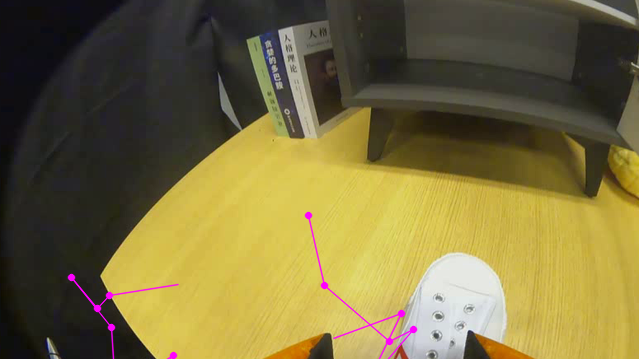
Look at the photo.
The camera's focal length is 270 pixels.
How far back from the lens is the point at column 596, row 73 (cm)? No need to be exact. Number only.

20

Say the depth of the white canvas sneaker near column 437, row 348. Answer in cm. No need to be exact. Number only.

12

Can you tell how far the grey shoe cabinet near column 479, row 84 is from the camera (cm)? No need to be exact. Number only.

29

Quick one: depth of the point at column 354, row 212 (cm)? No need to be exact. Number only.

29

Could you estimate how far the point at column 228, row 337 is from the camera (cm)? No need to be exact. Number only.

21

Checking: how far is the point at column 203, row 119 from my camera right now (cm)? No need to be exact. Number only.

82

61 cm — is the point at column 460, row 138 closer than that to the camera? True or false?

True.

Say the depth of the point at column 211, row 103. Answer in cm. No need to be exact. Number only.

82

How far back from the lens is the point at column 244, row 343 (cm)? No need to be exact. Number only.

20

